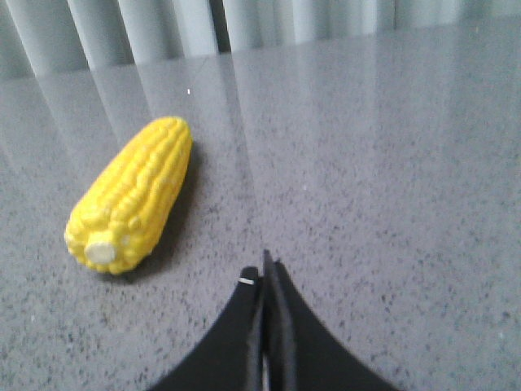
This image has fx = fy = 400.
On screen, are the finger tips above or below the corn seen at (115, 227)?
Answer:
below
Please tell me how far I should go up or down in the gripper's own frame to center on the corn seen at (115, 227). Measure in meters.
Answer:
down 0.023
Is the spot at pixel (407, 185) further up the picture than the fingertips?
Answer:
yes
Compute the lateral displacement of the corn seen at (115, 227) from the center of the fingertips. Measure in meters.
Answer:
left 0.078
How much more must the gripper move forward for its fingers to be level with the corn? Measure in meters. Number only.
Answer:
0.090
